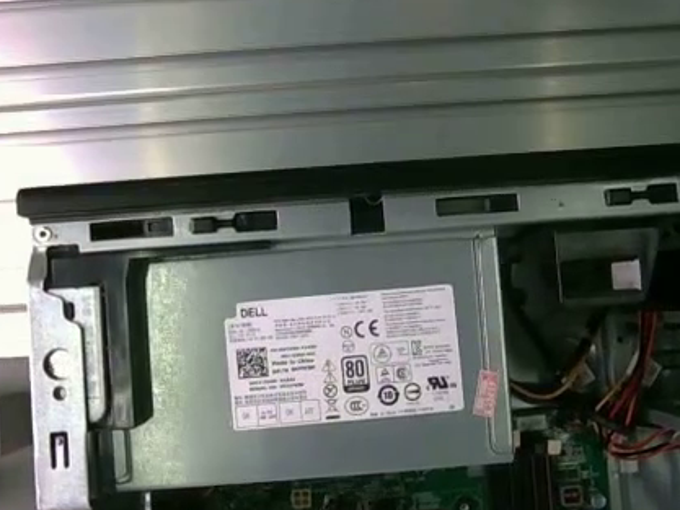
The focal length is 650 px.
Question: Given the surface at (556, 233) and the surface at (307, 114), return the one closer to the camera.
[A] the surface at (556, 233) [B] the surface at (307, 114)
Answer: [A] the surface at (556, 233)

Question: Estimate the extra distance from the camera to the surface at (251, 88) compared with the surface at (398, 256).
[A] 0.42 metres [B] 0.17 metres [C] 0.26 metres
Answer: [B] 0.17 metres

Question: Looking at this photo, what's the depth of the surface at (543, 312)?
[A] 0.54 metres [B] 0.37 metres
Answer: [B] 0.37 metres

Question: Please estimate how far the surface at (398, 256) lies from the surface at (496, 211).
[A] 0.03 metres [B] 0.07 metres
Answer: [A] 0.03 metres

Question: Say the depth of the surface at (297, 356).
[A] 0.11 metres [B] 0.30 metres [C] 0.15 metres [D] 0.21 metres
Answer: [D] 0.21 metres

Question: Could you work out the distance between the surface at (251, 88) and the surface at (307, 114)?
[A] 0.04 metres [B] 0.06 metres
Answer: [A] 0.04 metres

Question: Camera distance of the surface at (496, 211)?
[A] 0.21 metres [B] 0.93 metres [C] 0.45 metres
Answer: [A] 0.21 metres

